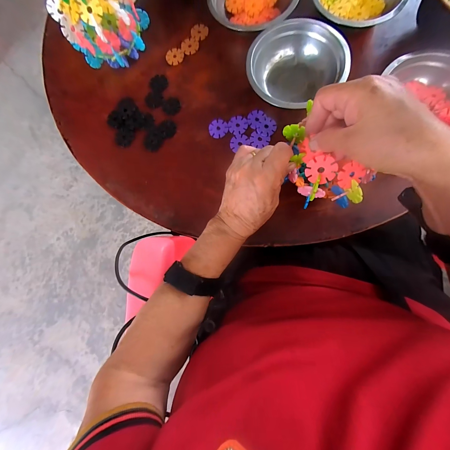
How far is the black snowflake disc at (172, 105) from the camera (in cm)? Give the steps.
Edges: (161, 106), (181, 106)
Real span ≈ 3.4 cm
Apparent span = 181 - 161 = 20 px
Focal length ≈ 220 px
Depth = focal length · real span / apparent span = 220 · 3.4 / 20 = 37.4 cm
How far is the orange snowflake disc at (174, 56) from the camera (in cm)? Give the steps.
Edges: (165, 56), (184, 56)
Real span ≈ 3.4 cm
Apparent span = 184 - 165 = 19 px
Depth = focal length · real span / apparent span = 220 · 3.4 / 19 = 39.4 cm
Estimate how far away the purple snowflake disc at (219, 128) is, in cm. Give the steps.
Edges: (208, 128), (228, 128)
Real span ≈ 3.3 cm
Apparent span = 228 - 208 = 20 px
Depth = focal length · real span / apparent span = 220 · 3.3 / 20 = 36.3 cm
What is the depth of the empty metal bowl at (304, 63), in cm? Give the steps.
Edges: (245, 63), (351, 63)
Real span ≈ 16.4 cm
Apparent span = 351 - 245 = 106 px
Depth = focal length · real span / apparent span = 220 · 16.4 / 106 = 34.0 cm
